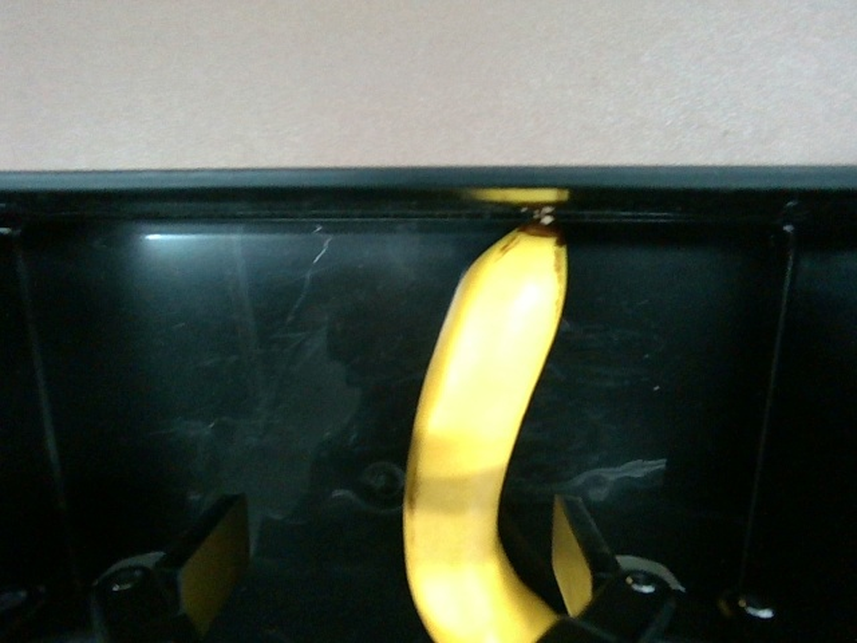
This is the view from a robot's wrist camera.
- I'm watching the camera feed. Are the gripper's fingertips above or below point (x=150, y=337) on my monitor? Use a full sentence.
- The gripper's fingertips appear below point (x=150, y=337) in the picture.
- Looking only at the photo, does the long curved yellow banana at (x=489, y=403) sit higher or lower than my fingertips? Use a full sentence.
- The long curved yellow banana at (x=489, y=403) is higher in the photo.
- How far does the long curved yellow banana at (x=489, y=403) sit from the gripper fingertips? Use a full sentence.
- The long curved yellow banana at (x=489, y=403) sits 1.9 in from the gripper's fingertips.
